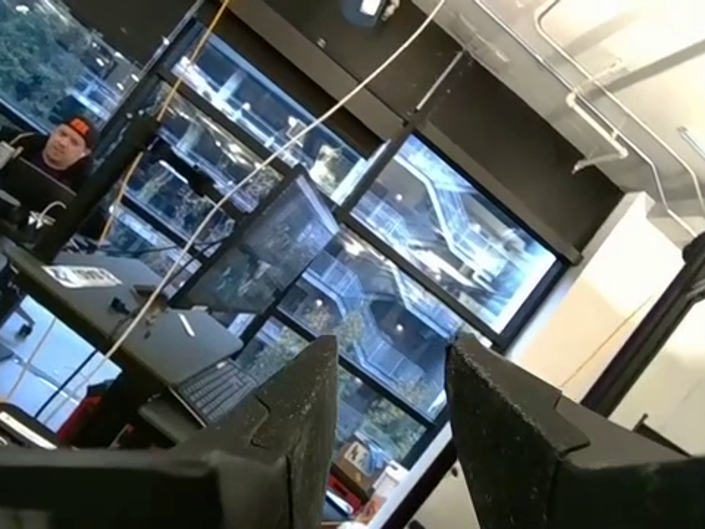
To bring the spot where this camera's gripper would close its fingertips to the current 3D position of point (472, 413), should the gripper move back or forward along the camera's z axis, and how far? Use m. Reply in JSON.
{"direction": "back", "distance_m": 0.022}

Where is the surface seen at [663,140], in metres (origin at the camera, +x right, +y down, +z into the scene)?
(1.857, -0.742, 2.858)

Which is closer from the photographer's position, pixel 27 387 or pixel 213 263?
pixel 213 263

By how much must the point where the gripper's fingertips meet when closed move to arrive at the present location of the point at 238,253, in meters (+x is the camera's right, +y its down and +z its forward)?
(-0.237, -0.042, 0.840)

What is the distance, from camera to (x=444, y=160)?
138.70 inches

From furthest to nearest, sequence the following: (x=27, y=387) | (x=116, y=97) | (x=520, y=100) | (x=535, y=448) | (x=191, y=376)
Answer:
1. (x=520, y=100)
2. (x=116, y=97)
3. (x=27, y=387)
4. (x=191, y=376)
5. (x=535, y=448)

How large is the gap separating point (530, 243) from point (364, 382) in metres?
1.649

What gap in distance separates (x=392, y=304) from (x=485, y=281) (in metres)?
0.733

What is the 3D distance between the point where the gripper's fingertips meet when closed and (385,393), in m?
3.649

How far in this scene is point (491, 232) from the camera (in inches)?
142.02

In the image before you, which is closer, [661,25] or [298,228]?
[298,228]

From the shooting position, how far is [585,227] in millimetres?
3586

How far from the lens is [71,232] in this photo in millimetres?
1037

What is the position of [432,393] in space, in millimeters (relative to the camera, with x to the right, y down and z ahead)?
(616, 993, 3670)

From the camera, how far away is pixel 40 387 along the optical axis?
7.005ft

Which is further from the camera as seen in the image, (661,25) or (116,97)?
(116,97)

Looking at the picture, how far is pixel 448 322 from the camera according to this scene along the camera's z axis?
143.29 inches

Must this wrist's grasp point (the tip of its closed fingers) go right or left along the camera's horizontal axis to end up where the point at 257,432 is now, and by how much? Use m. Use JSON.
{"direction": "left", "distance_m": 0.021}

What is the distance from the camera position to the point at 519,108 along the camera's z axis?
3.473 m

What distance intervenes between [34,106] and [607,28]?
3436 millimetres

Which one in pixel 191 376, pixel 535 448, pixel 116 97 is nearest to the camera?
pixel 535 448

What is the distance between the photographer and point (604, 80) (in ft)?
9.153

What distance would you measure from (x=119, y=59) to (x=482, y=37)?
240.0 cm

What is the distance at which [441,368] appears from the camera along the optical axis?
12.021 feet

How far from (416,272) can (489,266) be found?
57.2 centimetres

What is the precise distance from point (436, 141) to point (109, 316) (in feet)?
9.344

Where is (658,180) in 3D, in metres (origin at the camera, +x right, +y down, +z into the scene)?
(2.040, -0.563, 3.185)
